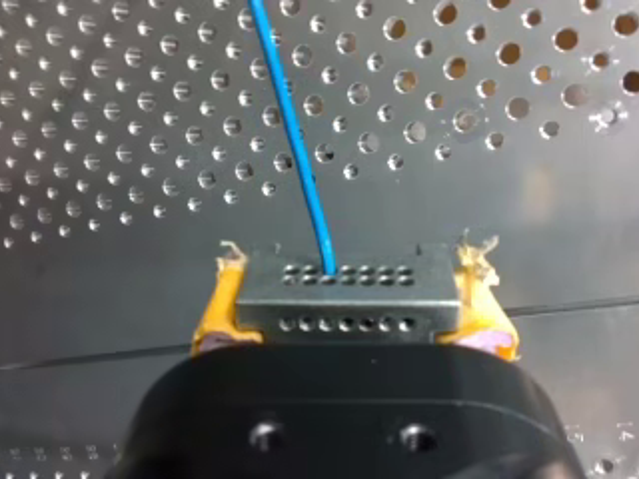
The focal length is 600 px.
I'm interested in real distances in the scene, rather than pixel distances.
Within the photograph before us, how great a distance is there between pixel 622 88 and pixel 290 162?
13.5 centimetres

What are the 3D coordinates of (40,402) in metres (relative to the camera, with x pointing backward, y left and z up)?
(-0.352, 0.160, -0.094)

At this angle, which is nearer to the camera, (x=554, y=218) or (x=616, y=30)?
(x=616, y=30)

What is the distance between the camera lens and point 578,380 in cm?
23.9

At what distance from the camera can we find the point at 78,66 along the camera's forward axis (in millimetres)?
289

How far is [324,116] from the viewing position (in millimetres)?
252

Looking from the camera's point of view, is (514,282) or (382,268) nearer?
(382,268)

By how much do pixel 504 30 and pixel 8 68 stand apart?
0.775 feet

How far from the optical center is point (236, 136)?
10.58 inches

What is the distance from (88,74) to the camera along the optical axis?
288 mm

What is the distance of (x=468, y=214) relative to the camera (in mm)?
240

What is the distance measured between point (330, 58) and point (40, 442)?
0.922 ft

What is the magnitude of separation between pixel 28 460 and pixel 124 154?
0.671 ft

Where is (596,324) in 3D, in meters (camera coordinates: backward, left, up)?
(-0.232, -0.109, -0.033)

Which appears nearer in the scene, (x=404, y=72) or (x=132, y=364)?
(x=404, y=72)

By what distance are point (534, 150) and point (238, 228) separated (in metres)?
0.134

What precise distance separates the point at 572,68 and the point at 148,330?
0.231 metres

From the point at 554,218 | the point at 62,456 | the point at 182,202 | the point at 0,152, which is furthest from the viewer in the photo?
the point at 62,456

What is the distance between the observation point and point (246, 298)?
116 mm

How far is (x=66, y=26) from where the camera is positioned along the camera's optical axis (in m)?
0.286

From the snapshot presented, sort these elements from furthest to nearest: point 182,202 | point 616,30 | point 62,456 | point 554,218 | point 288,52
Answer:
point 62,456
point 182,202
point 288,52
point 554,218
point 616,30

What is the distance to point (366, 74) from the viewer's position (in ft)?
0.793

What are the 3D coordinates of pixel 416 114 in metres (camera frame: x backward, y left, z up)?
(-0.238, -0.039, 0.050)
